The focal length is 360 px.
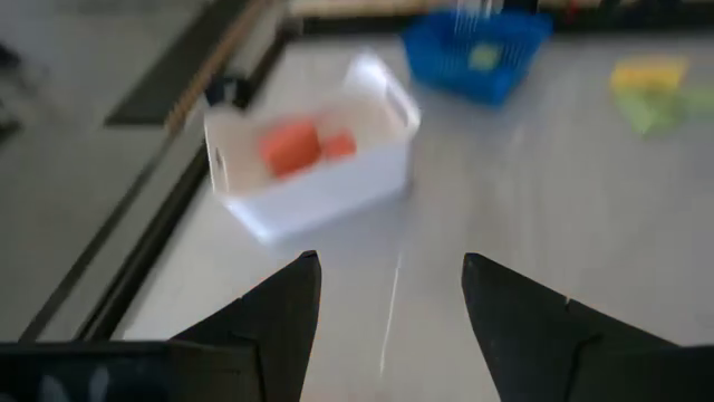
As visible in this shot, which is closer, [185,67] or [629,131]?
[629,131]

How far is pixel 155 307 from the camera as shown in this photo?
34.8 centimetres

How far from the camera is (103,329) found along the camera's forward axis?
1.096ft

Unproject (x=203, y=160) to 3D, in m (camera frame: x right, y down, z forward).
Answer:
(-0.192, -0.054, 0.442)

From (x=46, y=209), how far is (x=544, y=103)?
2107mm

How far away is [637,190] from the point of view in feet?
1.128

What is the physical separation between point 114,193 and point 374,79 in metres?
1.715

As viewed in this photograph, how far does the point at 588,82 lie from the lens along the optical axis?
1.459ft

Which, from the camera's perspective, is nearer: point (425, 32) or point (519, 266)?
point (519, 266)

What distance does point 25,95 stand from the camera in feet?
7.616

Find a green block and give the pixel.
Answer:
[483, 55]

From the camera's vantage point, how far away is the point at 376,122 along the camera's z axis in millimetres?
433

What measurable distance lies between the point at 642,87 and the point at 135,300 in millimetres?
599

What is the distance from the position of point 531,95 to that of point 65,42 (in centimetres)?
348.7

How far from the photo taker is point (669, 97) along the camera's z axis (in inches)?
15.71

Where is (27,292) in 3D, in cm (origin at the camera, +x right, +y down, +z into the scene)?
(-132.5, 34.9, 142.2)

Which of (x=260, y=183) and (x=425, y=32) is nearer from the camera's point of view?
(x=260, y=183)

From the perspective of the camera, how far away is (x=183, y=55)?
2.299 meters
